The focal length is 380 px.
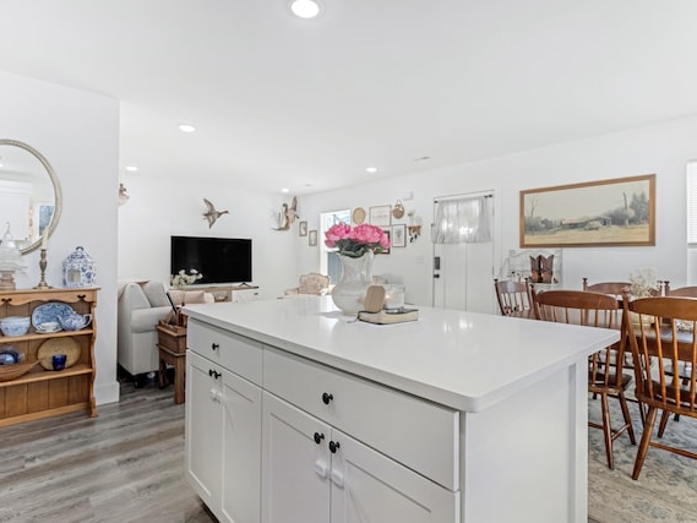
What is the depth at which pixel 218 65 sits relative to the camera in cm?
259

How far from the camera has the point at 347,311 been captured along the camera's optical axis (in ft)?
5.40

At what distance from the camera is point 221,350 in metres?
1.57

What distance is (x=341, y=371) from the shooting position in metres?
1.01

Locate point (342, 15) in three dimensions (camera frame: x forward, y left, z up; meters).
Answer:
(2.03, 0.03, 1.31)

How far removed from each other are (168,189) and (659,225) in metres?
6.63

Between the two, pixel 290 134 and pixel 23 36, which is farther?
pixel 290 134

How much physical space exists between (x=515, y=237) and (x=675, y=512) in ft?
10.8

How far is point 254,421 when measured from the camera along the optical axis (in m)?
1.35

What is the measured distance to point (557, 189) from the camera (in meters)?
4.23

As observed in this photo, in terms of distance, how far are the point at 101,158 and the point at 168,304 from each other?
59.3 inches

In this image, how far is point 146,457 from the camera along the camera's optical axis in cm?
227

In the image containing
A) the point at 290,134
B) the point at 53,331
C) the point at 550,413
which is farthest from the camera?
the point at 290,134

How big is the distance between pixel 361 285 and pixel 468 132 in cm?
294

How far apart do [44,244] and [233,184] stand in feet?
13.5

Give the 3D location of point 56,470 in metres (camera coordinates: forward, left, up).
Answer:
(2.13, 1.61, -1.16)

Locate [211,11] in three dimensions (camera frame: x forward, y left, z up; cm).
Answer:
(202, 72, 132)

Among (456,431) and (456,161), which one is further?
(456,161)

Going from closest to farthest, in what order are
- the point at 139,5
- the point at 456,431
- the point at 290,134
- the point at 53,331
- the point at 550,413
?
the point at 456,431
the point at 550,413
the point at 139,5
the point at 53,331
the point at 290,134

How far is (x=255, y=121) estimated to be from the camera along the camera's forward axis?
11.9 ft

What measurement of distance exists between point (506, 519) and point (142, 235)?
648cm

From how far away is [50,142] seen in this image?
2.93m

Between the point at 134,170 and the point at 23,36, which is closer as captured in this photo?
the point at 23,36
